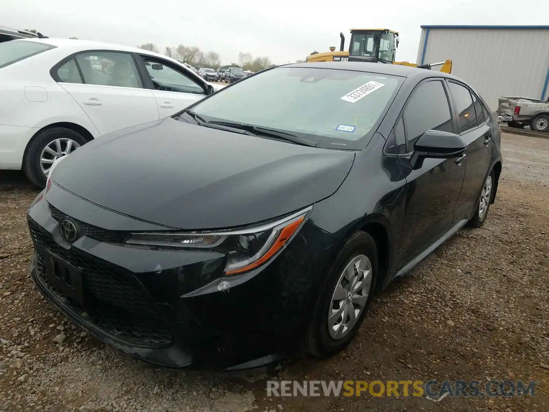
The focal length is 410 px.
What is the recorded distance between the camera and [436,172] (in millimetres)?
2688

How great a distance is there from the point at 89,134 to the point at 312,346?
11.5ft

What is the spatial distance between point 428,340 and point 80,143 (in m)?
3.70

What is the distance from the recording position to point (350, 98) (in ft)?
8.45

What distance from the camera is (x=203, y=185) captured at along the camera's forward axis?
70.0 inches

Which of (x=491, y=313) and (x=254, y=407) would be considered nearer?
(x=254, y=407)

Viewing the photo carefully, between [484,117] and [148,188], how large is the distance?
3.31 m

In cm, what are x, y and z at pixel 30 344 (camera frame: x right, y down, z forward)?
(-121, 69, 206)

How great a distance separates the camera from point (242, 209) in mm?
1641

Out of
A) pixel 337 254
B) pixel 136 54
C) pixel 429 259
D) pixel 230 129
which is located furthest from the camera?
pixel 136 54

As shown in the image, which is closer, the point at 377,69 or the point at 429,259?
the point at 377,69

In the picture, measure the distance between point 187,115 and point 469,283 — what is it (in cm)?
243

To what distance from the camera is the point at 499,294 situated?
9.91 feet

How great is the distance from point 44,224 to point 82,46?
10.5ft

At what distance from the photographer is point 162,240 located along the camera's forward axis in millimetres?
1596

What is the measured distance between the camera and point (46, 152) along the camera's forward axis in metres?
4.06

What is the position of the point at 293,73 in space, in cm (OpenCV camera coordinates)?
(14, -97, 306)

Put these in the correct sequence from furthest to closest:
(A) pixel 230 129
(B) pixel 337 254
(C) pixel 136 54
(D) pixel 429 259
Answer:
(C) pixel 136 54 → (D) pixel 429 259 → (A) pixel 230 129 → (B) pixel 337 254

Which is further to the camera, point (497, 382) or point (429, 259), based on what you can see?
point (429, 259)

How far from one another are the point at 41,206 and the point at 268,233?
115 centimetres

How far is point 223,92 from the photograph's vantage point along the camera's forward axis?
314 cm

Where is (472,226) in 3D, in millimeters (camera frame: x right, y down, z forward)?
(2022, 209, 4242)

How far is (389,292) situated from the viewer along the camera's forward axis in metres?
2.91
